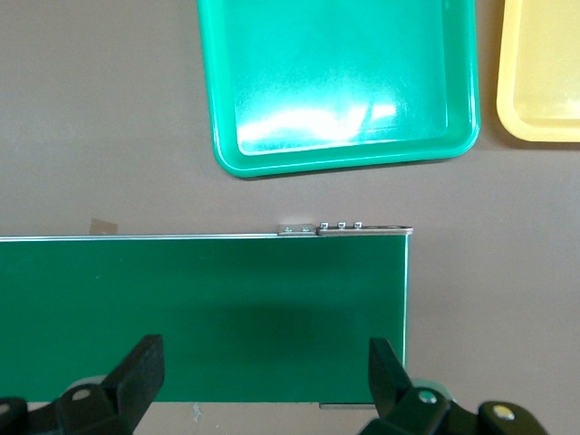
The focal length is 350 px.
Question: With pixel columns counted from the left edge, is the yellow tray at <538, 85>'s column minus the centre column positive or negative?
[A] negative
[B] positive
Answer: B

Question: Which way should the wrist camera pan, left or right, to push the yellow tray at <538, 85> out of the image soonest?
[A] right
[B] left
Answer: B

